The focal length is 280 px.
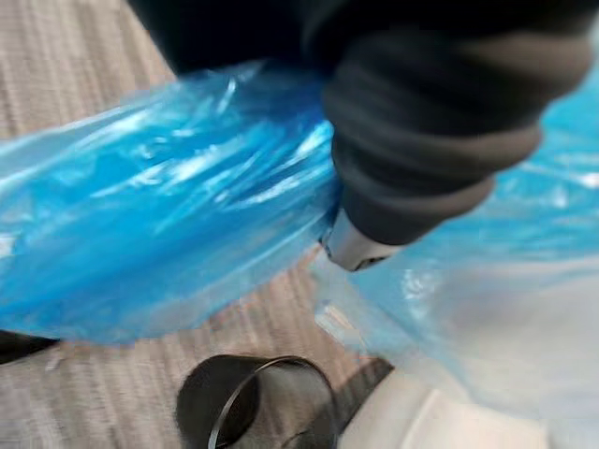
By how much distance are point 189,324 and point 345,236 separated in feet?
0.313

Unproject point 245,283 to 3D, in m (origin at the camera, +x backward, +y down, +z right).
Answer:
(-0.128, 0.023, -0.028)

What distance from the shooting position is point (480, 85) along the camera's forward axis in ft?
0.136

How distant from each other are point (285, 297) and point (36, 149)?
720 millimetres

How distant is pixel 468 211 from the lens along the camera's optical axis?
6.8 centimetres

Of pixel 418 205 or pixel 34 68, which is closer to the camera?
pixel 418 205

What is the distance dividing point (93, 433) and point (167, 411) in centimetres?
11.6

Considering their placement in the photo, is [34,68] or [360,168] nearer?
[360,168]

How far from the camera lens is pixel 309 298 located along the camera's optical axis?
823mm

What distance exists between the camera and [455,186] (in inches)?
2.24

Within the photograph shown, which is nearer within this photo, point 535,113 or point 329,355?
point 535,113

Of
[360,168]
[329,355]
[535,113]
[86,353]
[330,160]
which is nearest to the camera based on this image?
[535,113]

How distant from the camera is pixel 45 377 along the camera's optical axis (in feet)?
1.455

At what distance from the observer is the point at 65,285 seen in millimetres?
85

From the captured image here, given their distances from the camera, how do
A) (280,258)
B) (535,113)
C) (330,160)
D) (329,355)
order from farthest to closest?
(329,355), (280,258), (330,160), (535,113)

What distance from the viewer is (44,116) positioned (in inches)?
20.26

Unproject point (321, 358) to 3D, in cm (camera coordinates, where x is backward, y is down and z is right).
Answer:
(-80.4, 35.6, 3.9)

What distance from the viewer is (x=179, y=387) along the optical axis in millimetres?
562

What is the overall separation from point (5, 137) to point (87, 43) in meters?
0.268

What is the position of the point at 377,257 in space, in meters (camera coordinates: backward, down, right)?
(-0.099, 0.009, 0.025)

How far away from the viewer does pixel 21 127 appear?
0.488 m

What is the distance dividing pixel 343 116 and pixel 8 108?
0.703m

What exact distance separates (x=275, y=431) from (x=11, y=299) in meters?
0.648
